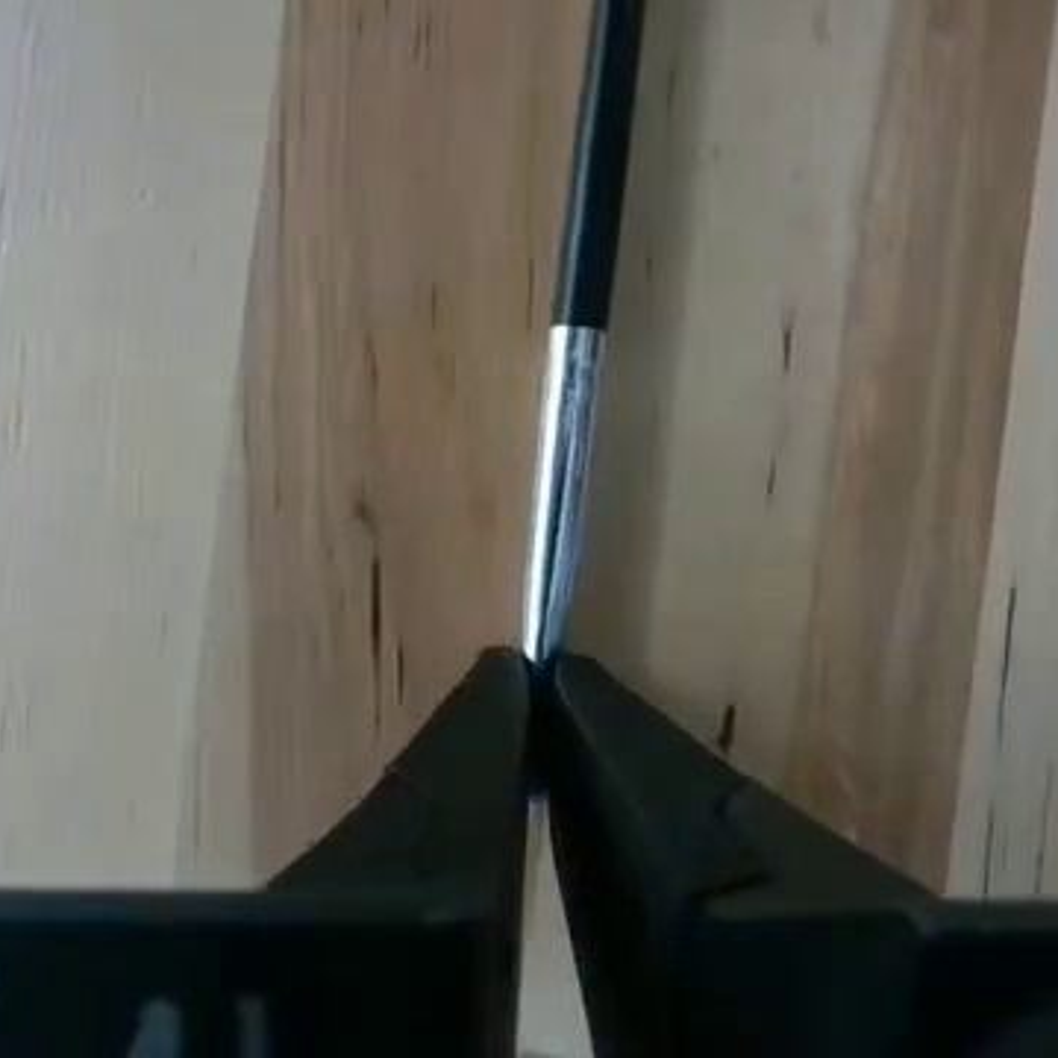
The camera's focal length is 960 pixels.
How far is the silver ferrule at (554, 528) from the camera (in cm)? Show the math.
Actual size ≈ 3.1 cm
Edges: (539, 665), (577, 326)
Size in the image = √((577 - 539)² + (665 - 326)²) = 341 px
Distance from the camera = focal length · actual size / size in the image = 960 · 3.1 / 341 = 8.7 cm
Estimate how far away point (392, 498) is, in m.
0.09
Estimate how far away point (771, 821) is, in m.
0.07
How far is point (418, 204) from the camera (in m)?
0.09
